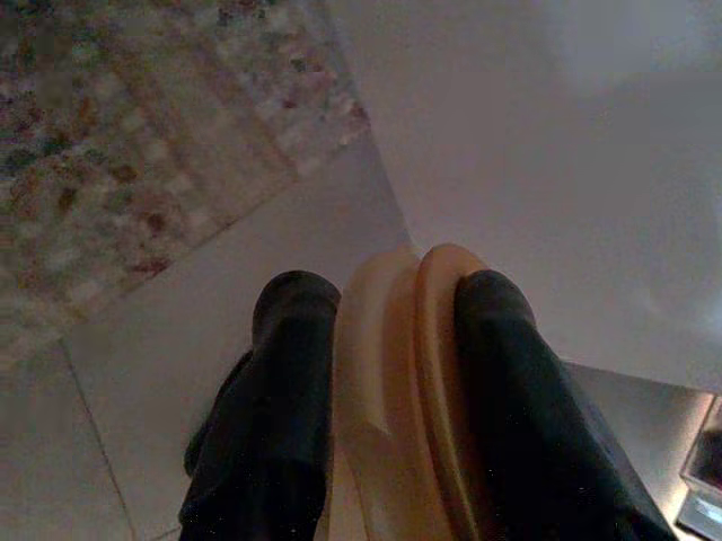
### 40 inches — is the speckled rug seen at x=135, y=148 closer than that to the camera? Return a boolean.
True

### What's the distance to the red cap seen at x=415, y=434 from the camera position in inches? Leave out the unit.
Not in view.

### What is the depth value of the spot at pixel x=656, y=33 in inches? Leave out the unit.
9.1

